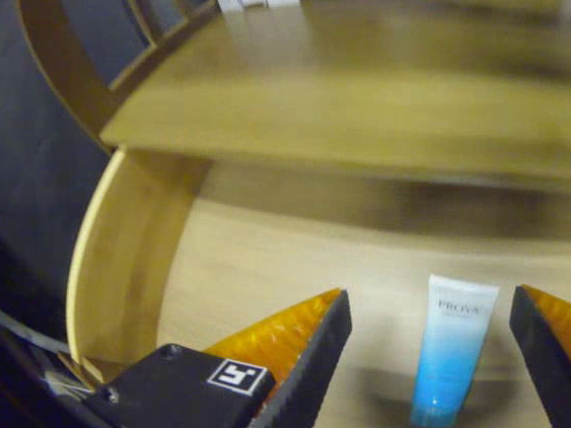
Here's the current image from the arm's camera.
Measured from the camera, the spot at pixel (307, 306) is 13.6 cm away.
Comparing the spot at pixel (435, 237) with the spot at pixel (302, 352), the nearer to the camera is the spot at pixel (302, 352).
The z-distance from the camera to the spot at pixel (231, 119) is 17.1 cm.
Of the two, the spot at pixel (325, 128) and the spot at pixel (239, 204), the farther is the spot at pixel (239, 204).
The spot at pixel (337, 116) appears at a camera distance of 14.3 cm.
